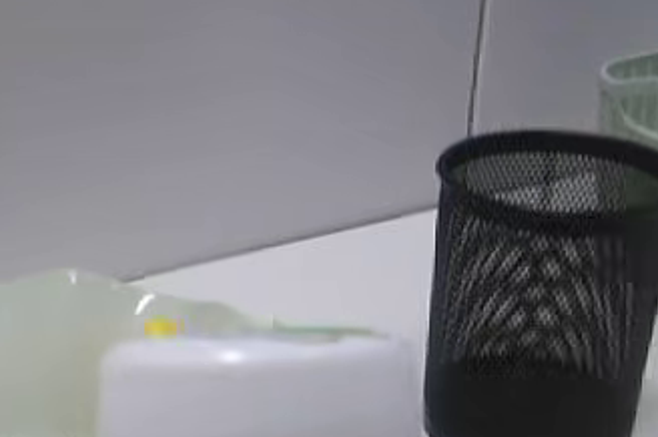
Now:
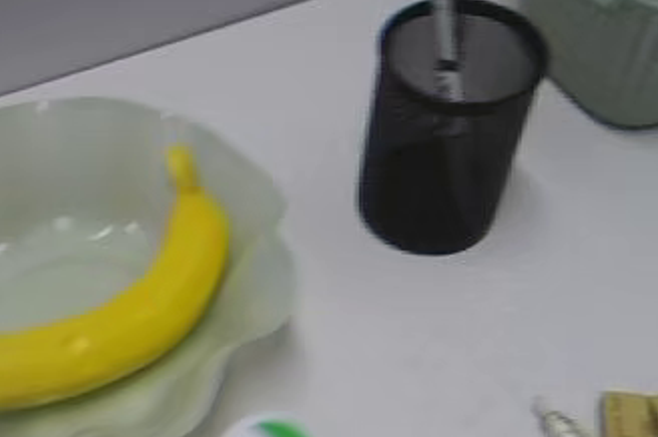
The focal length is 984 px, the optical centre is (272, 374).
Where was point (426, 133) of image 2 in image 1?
[527, 276]
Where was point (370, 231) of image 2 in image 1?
out of view
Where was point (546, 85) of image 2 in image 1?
[655, 300]
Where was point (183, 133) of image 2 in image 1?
[176, 312]
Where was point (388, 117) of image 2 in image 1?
[467, 265]
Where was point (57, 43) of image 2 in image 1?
[29, 258]
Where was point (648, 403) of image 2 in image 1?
out of view
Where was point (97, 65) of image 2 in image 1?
hidden
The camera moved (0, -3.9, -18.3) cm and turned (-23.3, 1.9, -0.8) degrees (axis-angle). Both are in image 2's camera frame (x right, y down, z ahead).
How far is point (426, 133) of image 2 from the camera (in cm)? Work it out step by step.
Same point in image 1: (527, 276)
Lens distortion: small
With the camera's turn undone = (527, 276) rotated by (23.3, -1.9, 0.8) degrees = (529, -164)
Parallax in y = -164 - 133 = -297 px
Pixels from centre = -164 - 374 = -538 px
Depth = (focal length × move down - pixels from centre × move ahead) / parallax = (984 × (-3.9) - (-538) × (-18.3)) / (-297) = (-3837.6 - 9845.4) / (-297) = -13683 / (-297) = 46.1 cm
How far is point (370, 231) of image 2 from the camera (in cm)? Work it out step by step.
Same point in image 1: out of view, so can't triangulate
Depth by eye ≈ 53.0 cm
